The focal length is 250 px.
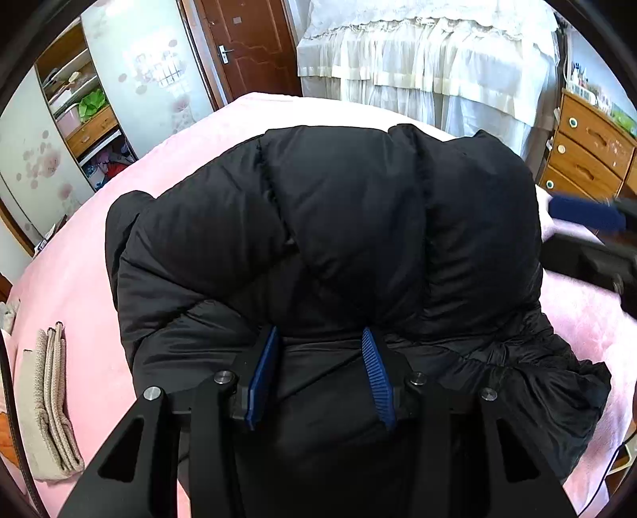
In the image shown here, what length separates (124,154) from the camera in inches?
55.16

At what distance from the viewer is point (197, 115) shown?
1373 mm

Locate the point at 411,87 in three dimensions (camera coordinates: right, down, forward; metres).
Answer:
(0.373, -0.723, 0.712)

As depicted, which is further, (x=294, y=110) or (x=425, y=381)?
(x=294, y=110)

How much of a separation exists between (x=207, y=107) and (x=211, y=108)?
3.7cm

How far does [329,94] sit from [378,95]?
419 mm

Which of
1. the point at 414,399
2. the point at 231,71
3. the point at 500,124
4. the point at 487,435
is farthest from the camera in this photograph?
the point at 231,71

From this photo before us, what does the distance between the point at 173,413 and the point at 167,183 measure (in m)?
0.655

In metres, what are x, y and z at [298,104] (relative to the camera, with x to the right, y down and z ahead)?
(-0.057, -0.519, 0.638)

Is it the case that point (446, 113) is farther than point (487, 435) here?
Yes

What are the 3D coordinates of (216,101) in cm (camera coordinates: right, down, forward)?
(-74.0, -124.6, 138.4)

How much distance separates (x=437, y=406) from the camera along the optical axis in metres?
0.059

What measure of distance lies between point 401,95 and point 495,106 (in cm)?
40.7

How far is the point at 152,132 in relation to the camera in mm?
1253

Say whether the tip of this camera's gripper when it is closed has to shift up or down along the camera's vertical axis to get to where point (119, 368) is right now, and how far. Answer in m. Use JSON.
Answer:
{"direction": "down", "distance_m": 0.103}

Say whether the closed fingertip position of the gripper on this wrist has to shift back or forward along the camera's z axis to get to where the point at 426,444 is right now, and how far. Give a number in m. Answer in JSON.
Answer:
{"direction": "back", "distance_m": 0.084}

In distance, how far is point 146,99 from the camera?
1055 millimetres

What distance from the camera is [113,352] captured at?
260mm

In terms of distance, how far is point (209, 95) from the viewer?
1.321 meters

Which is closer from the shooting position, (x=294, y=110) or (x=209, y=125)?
(x=294, y=110)

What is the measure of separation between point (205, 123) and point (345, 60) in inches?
29.26

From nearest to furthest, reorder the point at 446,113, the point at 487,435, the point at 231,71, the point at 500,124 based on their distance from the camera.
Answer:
the point at 487,435 < the point at 500,124 < the point at 446,113 < the point at 231,71

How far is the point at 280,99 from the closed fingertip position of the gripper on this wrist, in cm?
91.4

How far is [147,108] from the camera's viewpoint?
1.110 metres

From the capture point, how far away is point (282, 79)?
1998 mm

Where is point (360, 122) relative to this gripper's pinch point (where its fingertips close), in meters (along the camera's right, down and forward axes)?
(0.097, -0.366, 0.339)

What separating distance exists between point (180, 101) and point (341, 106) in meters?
1.442
